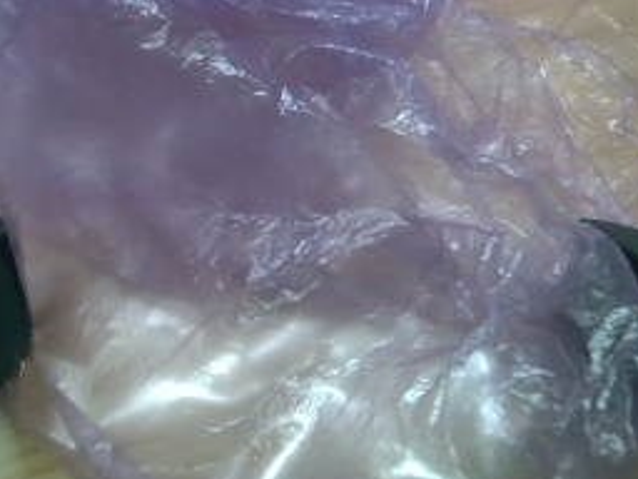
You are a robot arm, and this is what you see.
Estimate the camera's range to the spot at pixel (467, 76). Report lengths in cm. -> 11.8
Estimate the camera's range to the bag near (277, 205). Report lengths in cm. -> 9.5
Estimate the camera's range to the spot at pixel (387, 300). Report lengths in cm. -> 9.1
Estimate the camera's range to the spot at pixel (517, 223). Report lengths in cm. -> 9.9
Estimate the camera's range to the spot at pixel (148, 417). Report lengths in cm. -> 7.7
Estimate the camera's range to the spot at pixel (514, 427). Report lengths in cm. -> 8.3
